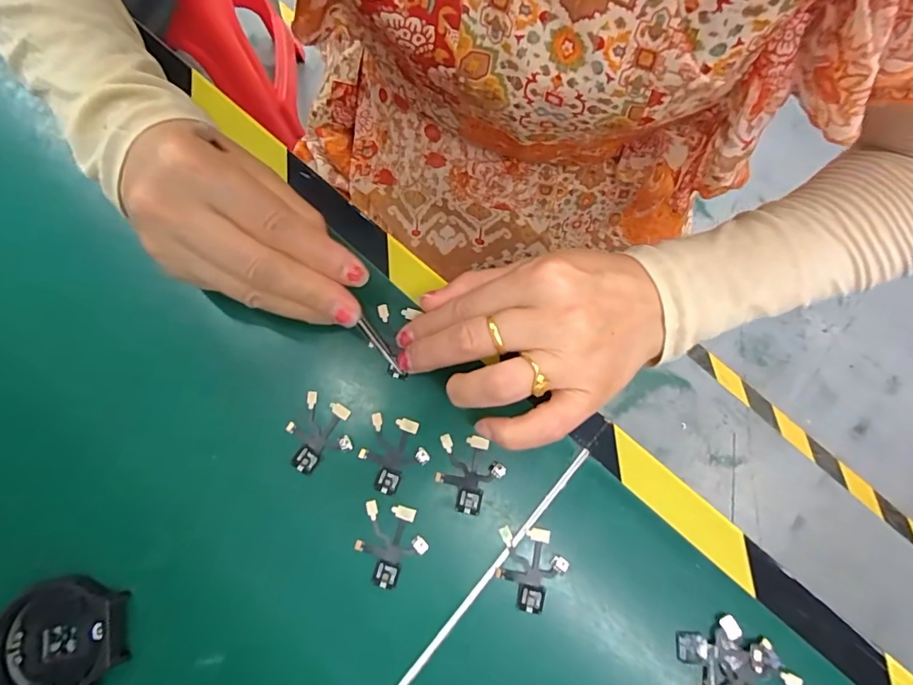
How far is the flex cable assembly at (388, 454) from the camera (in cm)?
22.5
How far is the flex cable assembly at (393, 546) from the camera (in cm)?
21.7
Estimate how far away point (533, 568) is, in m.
0.214
